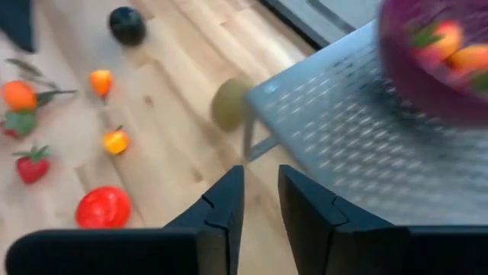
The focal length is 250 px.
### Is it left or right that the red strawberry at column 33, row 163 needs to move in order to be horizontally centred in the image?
Right.

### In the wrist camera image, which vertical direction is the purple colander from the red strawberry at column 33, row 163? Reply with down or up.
Up.

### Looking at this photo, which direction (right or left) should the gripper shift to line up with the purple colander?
Right.

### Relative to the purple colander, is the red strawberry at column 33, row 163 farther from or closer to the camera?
Farther.

